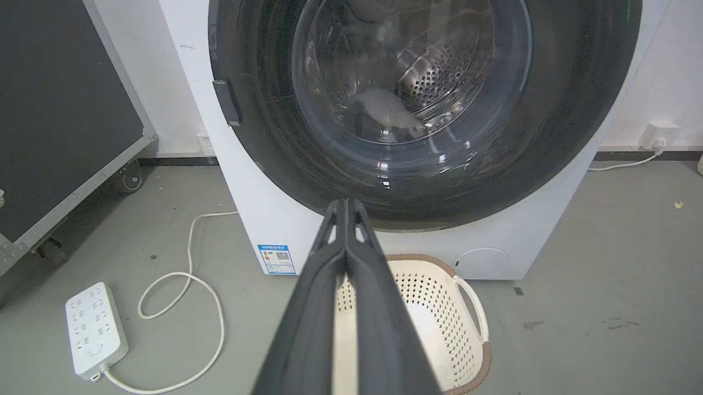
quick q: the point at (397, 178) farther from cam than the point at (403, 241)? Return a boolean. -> false
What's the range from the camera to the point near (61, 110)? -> 0.725 metres
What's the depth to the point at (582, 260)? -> 0.668 metres
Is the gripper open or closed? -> Closed
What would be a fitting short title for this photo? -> Gripper facing a front-loading washing machine
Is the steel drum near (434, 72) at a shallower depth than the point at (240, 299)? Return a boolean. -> true
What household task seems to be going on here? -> Doing laundry
